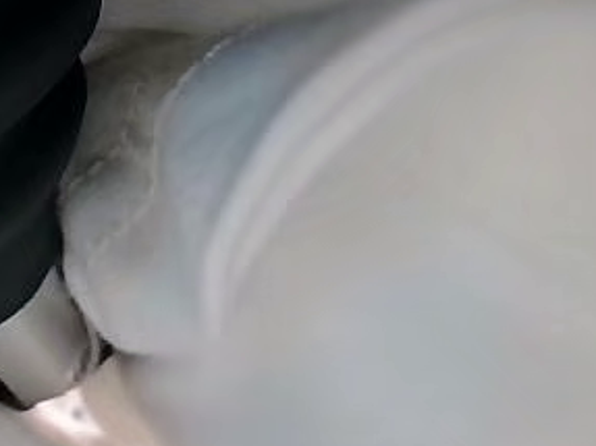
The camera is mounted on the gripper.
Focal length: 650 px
The real-world distance between the point at (100,260) and the point at (57,227) is approximately 0.6 centimetres.
Taking depth into account, the point at (565,320) and the point at (82,335) are 5.8 centimetres apart.
In this image, the depth of the point at (565,320) is roughly 8.6 centimetres.
The point at (100,260) lies at roughly 6.9 centimetres from the camera.
The point at (79,260) appears at a camera distance of 6.9 centimetres.
The distance between the lens and the point at (408,28) is 7.0 centimetres.
